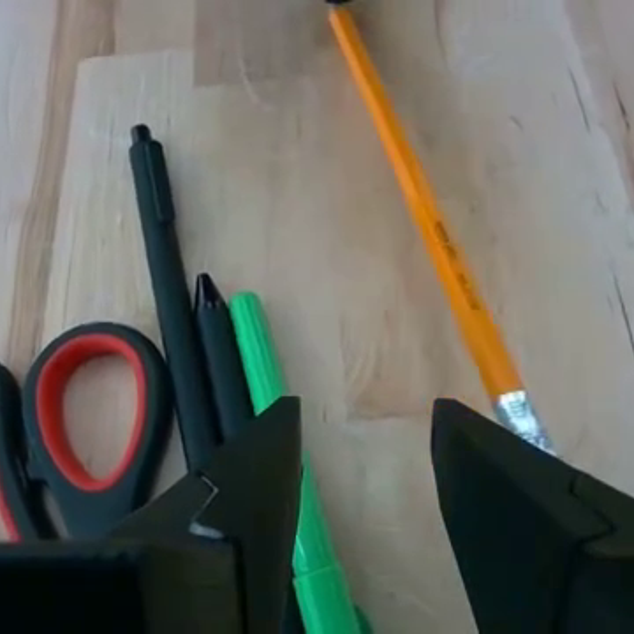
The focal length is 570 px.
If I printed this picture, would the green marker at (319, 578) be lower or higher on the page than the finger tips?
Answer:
The green marker at (319, 578) is lower in the picture.
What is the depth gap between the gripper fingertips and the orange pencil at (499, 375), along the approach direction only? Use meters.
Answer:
0.04 m or so.
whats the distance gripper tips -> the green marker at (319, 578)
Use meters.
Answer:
Looks like 0.05 m.
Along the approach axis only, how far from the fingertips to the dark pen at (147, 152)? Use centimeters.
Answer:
The dark pen at (147, 152): 9 cm.
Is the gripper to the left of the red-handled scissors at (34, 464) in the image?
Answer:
no
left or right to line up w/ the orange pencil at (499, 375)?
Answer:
I'd say right.
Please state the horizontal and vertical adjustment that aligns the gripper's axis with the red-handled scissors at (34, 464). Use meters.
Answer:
Move 0.08 m to the left and 0.03 m down.
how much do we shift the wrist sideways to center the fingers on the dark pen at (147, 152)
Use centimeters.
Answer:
That's 6 cm to the left.
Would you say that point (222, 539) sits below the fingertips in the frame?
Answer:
Yes.
